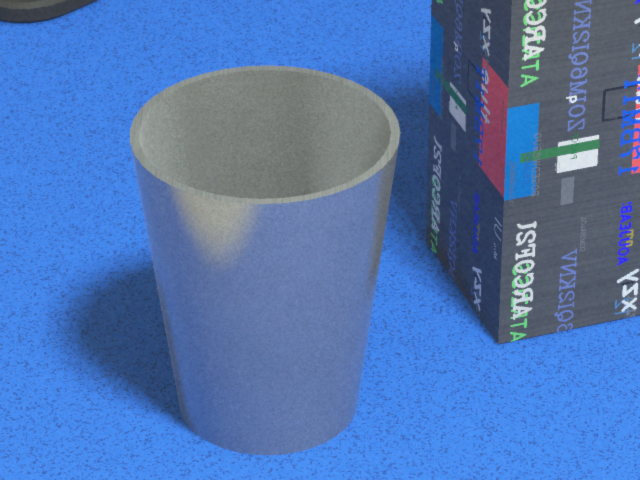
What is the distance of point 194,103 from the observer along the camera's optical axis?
3.049ft

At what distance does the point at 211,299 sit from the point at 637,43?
16.9 centimetres

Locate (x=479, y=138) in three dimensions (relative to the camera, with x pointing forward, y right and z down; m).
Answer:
(0.963, 0.055, -0.035)

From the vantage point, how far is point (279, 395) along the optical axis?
3.001 feet

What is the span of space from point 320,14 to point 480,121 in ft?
0.797

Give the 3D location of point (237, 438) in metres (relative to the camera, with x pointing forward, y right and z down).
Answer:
(0.929, -0.027, 0.066)

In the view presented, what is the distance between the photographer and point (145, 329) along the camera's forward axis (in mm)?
993

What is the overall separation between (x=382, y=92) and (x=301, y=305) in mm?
257

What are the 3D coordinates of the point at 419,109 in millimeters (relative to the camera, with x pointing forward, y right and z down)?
(1123, 40, -52)

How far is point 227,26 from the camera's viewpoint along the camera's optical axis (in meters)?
1.181

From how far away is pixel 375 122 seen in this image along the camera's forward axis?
3.007ft

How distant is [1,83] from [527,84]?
0.951 ft

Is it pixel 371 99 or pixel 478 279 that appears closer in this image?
pixel 371 99

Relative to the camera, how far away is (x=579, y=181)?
95.8 cm

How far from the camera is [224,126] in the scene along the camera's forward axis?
939 millimetres

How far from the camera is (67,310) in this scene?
1.003 meters

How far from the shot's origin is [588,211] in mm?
966

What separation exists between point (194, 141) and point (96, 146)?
171 millimetres

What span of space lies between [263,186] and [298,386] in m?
0.077

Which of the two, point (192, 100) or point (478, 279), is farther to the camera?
point (478, 279)
